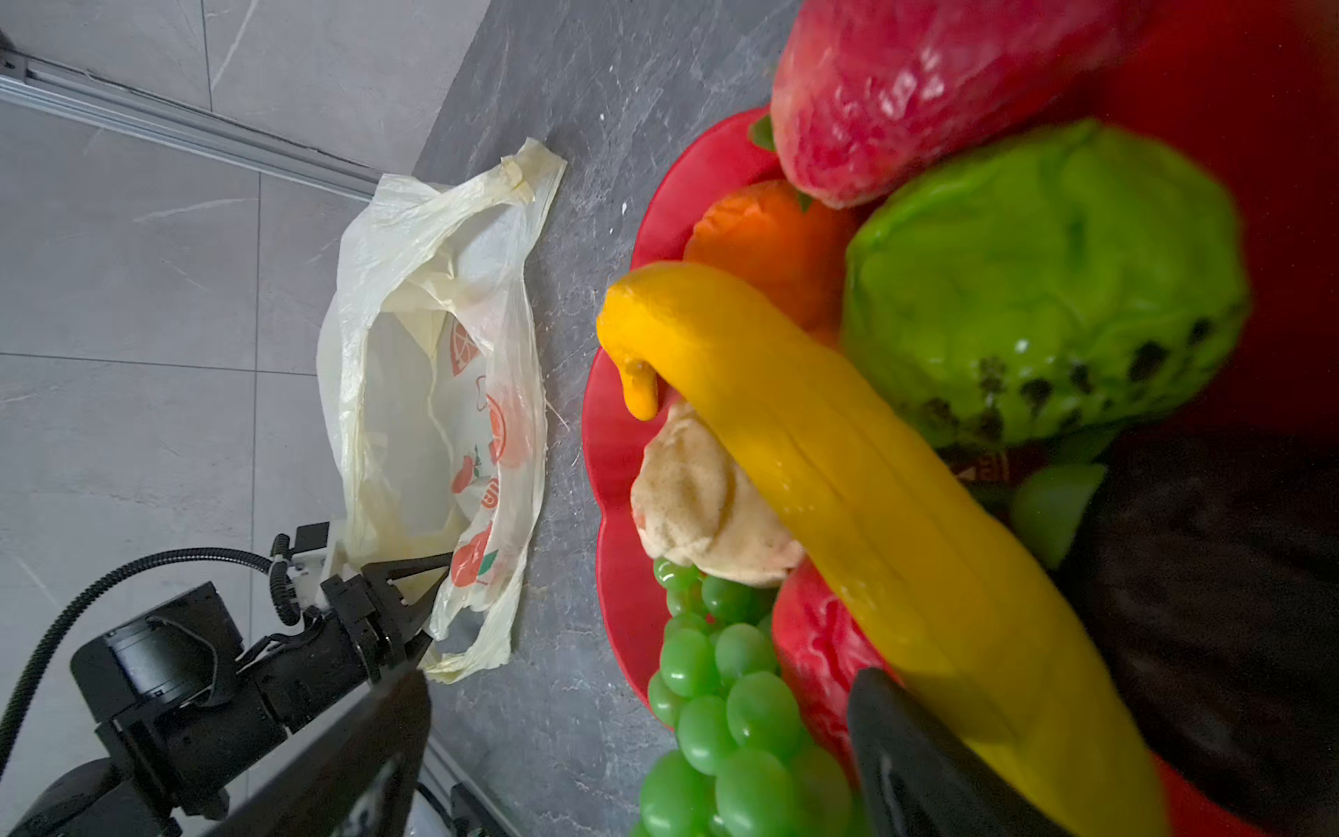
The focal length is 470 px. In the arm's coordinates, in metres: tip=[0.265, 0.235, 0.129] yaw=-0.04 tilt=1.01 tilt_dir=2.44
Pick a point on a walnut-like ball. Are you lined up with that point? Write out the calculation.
Walnut-like ball: pixel (702, 499)
Where the gripper would land if lowered straight down: (785, 627)
Offset right in the image ≈ -0.020 m
Offset up in the image ≈ 0.031 m
Image right, in the arm's axes = (cos(yaw), sin(yaw)) = (cos(-0.04), sin(-0.04)) = (0.999, -0.040)
Image up, in the arm's axes = (-sin(yaw), cos(yaw)) = (0.040, 0.999)
Move = offset right × image right + offset up × image up = -0.020 × (0.999, -0.040) + 0.031 × (0.040, 0.999) = (-0.019, 0.032) m
Target = tip + move = (0.265, 0.235) + (-0.019, 0.032) = (0.246, 0.267) m
Length of the move = √((-0.019)² + 0.032²) = 0.037 m
Lined up (within 0.02 m)? 0.037 ≥ 0.02, so no
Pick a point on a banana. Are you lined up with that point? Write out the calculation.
Banana: pixel (833, 492)
Where the gripper would land if lowered straight down: (785, 627)
Offset right in the image ≈ 0.030 m
Offset up in the image ≈ 0.037 m
Image right, in the arm's axes = (cos(yaw), sin(yaw)) = (cos(-0.04), sin(-0.04)) = (0.999, -0.040)
Image up, in the arm's axes = (-sin(yaw), cos(yaw)) = (0.040, 0.999)
Move = offset right × image right + offset up × image up = 0.030 × (0.999, -0.040) + 0.037 × (0.040, 0.999) = (0.031, 0.036) m
Target = tip + move = (0.265, 0.235) + (0.031, 0.036) = (0.296, 0.271) m
Length of the move = √(0.031² + 0.036²) = 0.048 m
Lined up (within 0.02 m)? 0.048 ≥ 0.02, so no
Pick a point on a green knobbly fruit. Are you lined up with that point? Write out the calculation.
Green knobbly fruit: pixel (1044, 283)
Where the gripper would land if lowered straight down: (785, 627)
Offset right in the image ≈ 0.059 m
Offset up in the image ≈ 0.073 m
Image right, in the arm's axes = (cos(yaw), sin(yaw)) = (cos(-0.04), sin(-0.04)) = (0.999, -0.040)
Image up, in the arm's axes = (-sin(yaw), cos(yaw)) = (0.040, 0.999)
Move = offset right × image right + offset up × image up = 0.059 × (0.999, -0.040) + 0.073 × (0.040, 0.999) = (0.062, 0.071) m
Target = tip + move = (0.265, 0.235) + (0.062, 0.071) = (0.327, 0.306) m
Length of the move = √(0.062² + 0.071²) = 0.094 m
Lined up (within 0.02 m)? 0.094 ≥ 0.02, so no
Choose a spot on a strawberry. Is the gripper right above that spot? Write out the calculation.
Strawberry: pixel (927, 79)
Where the gripper would land if lowered straight down: (785, 627)
Offset right in the image ≈ 0.046 m
Offset up in the image ≈ 0.113 m
Image right, in the arm's axes = (cos(yaw), sin(yaw)) = (cos(-0.04), sin(-0.04)) = (0.999, -0.040)
Image up, in the arm's axes = (-sin(yaw), cos(yaw)) = (0.040, 0.999)
Move = offset right × image right + offset up × image up = 0.046 × (0.999, -0.040) + 0.113 × (0.040, 0.999) = (0.050, 0.111) m
Target = tip + move = (0.265, 0.235) + (0.050, 0.111) = (0.315, 0.346) m
Length of the move = √(0.050² + 0.111²) = 0.122 m
Lined up (within 0.02 m)? 0.122 ≥ 0.02, so no
